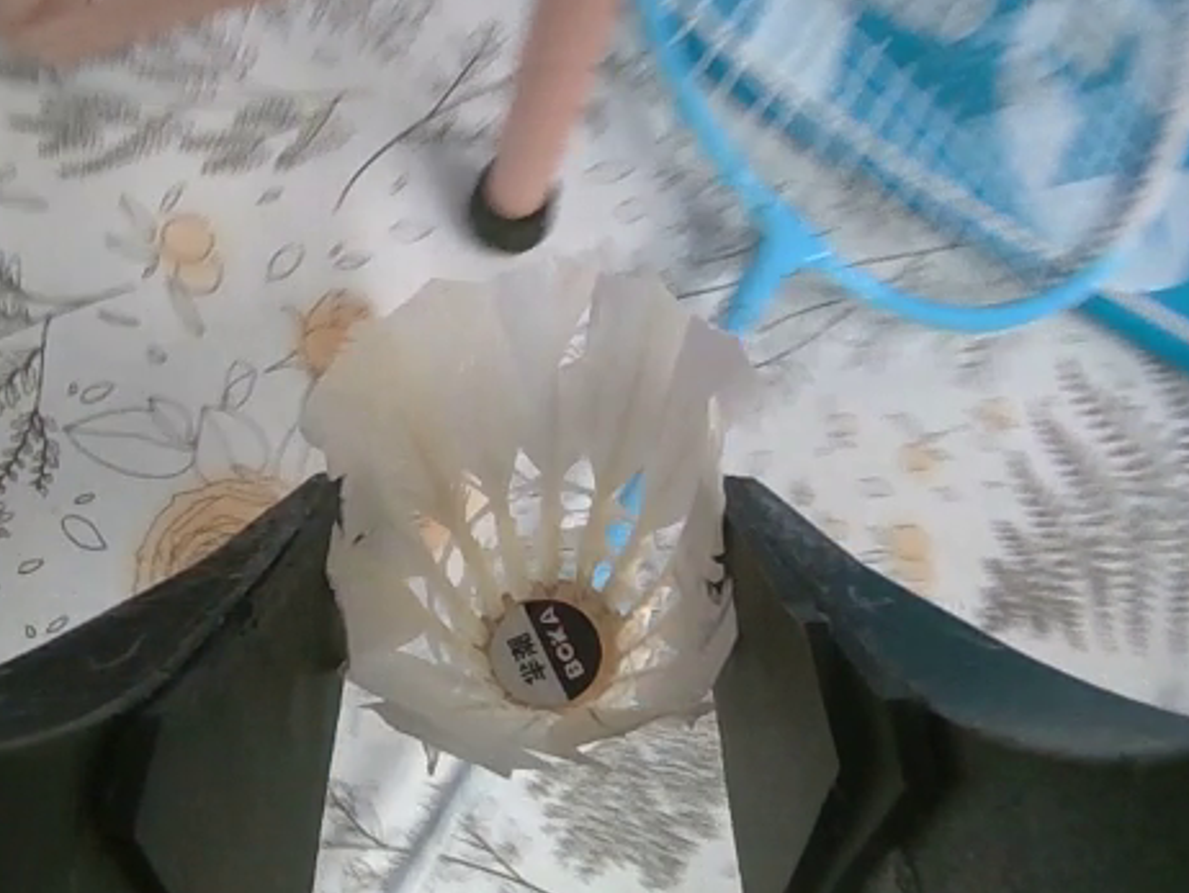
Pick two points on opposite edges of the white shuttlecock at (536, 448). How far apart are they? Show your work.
Real size ≈ 6.2 cm
Endpoints: (507, 277), (587, 741)
Size in pixels = √((587 − 507)² + (741 − 277)²) = 471 px
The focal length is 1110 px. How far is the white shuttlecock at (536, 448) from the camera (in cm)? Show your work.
Distance from the camera = focal length × real size ÷ size in pixels = 1110 × 6.2 ÷ 471 = 14.6 cm
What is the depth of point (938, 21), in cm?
31.6
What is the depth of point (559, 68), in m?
0.183
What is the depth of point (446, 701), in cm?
13.6
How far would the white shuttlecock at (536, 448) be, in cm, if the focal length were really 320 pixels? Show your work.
Distance from the camera = focal length × real size ÷ size in pixels = 320 × 6.2 ÷ 471 = 4.2 cm
